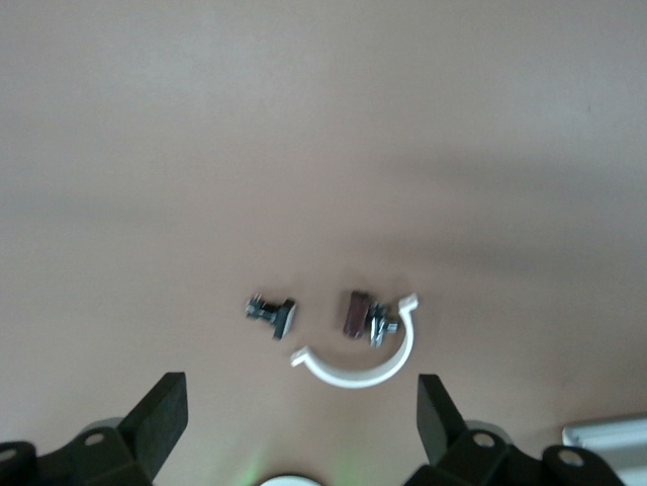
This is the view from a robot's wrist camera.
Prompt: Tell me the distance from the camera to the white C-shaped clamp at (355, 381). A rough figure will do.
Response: Around 0.57 m

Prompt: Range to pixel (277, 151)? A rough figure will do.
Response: Around 0.49 m

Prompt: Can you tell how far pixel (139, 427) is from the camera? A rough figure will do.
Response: Around 0.11 m

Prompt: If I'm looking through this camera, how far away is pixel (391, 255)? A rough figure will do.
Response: Around 0.52 m

